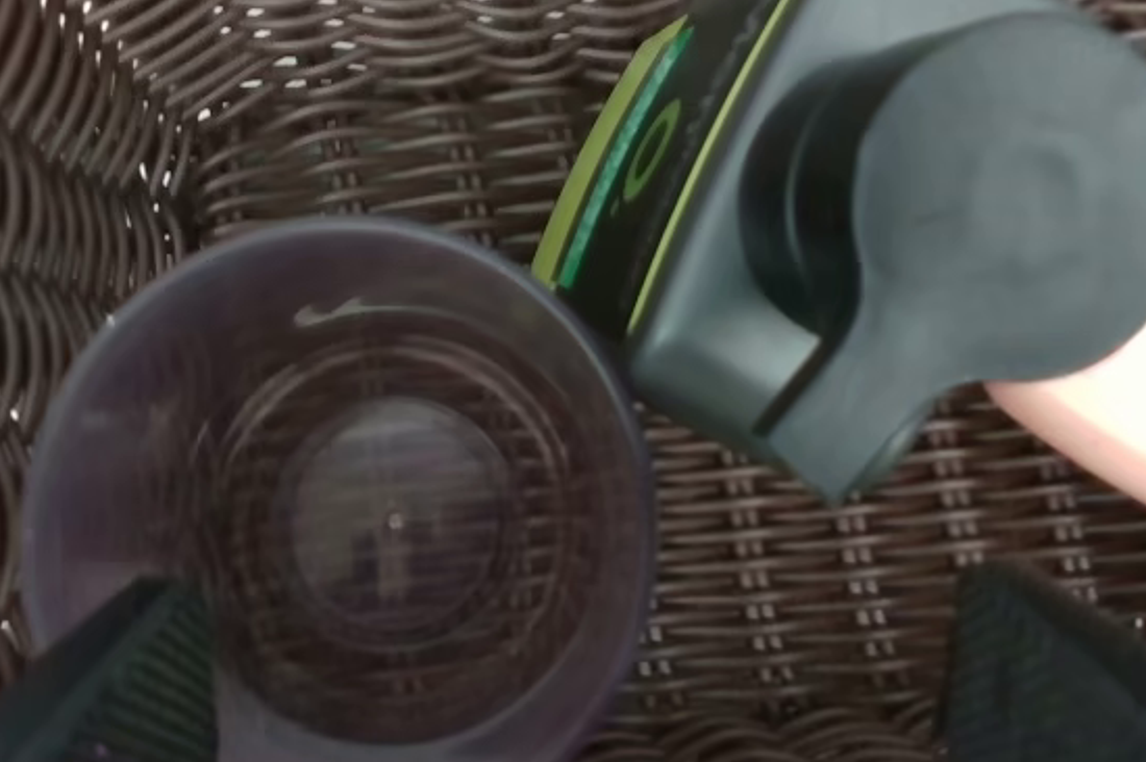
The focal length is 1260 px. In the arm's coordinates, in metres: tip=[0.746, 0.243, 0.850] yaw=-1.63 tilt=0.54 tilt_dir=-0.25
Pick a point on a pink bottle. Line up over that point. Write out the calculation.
Pink bottle: at (1115, 432)
Where the gripper would land: (495, 542)
Error right in the image ~ 0.097 m
Error up in the image ~ 0.018 m
Image right, in the arm's axes = (cos(yaw), sin(yaw)) = (cos(-1.63), sin(-1.63)) = (-0.059, -0.998)
Image up, in the arm's axes = (-sin(yaw), cos(yaw)) = (0.998, -0.059)
Move = error right * image right + error up * image up = 0.097 * (-0.059, -0.998) + 0.018 * (0.998, -0.059) = (0.012, -0.098) m
Target = tip + move = (0.746, 0.243) + (0.012, -0.098) = (0.758, 0.145) m
Distance to move = sqrt(0.012**2 + (-0.098)**2) = 0.099 m
Lined up to begin with (within 0.02 m)? 0.099 >= 0.02, so no
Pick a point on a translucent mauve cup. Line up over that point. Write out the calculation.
Translucent mauve cup: at (334, 506)
Where the gripper would land: (495, 542)
Error right in the image ~ -0.028 m
Error up in the image ~ 0.006 m
Image right, in the arm's axes = (cos(yaw), sin(yaw)) = (cos(-1.63), sin(-1.63)) = (-0.059, -0.998)
Image up, in the arm's axes = (-sin(yaw), cos(yaw)) = (0.998, -0.059)
Move = error right * image right + error up * image up = -0.028 * (-0.059, -0.998) + 0.006 * (0.998, -0.059) = (0.008, 0.028) m
Target = tip + move = (0.746, 0.243) + (0.008, 0.028) = (0.754, 0.271) m
Distance to move = sqrt(0.008**2 + 0.028**2) = 0.029 m
Lined up to begin with (within 0.02 m)? 0.029 >= 0.02, so no
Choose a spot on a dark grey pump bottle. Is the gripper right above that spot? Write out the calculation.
Dark grey pump bottle: at (865, 194)
Where the gripper would land: (495, 542)
Error right in the image ~ 0.022 m
Error up in the image ~ 0.036 m
Image right, in the arm's axes = (cos(yaw), sin(yaw)) = (cos(-1.63), sin(-1.63)) = (-0.059, -0.998)
Image up, in the arm's axes = (-sin(yaw), cos(yaw)) = (0.998, -0.059)
Move = error right * image right + error up * image up = 0.022 * (-0.059, -0.998) + 0.036 * (0.998, -0.059) = (0.035, -0.024) m
Target = tip + move = (0.746, 0.243) + (0.035, -0.024) = (0.781, 0.219) m
Distance to move = sqrt(0.035**2 + (-0.024)**2) = 0.042 m
Lined up (within 0.02 m)? 0.042 >= 0.02, so no
